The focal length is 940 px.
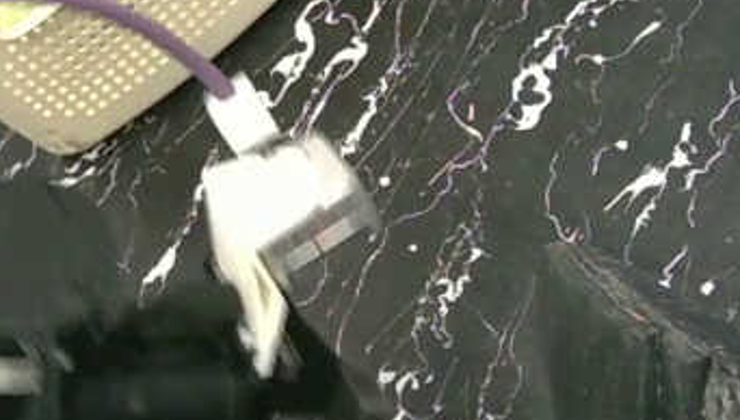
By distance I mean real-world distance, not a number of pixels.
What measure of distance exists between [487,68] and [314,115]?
0.376ft

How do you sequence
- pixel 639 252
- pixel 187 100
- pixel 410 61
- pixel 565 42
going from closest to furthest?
pixel 639 252
pixel 565 42
pixel 410 61
pixel 187 100

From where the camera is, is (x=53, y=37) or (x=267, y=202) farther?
(x=53, y=37)

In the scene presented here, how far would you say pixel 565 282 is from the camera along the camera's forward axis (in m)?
0.138

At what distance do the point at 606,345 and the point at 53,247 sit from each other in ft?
0.607

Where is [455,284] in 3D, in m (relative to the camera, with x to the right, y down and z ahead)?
(0.045, 0.039, 0.514)

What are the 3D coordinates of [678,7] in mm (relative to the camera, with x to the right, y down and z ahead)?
(172, -115, 532)

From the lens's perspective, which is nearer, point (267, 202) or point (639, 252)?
point (267, 202)

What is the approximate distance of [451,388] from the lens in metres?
0.491

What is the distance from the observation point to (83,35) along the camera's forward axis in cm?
57.1

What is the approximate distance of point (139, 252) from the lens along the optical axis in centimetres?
60.9

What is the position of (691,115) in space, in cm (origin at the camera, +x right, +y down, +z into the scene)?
(16.8, -5.0, 50.2)

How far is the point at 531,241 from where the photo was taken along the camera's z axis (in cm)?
50.7

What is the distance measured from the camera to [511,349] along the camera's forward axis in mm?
487

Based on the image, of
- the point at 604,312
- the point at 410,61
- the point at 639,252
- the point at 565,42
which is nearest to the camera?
the point at 604,312

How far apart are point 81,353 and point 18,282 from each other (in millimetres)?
67

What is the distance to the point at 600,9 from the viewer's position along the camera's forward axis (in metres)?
0.551

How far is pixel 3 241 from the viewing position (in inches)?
10.08

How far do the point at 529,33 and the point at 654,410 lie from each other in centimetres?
48.0

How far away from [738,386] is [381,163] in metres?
0.478

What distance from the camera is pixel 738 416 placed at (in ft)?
0.289

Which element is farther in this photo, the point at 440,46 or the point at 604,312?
the point at 440,46

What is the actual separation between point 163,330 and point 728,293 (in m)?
0.271
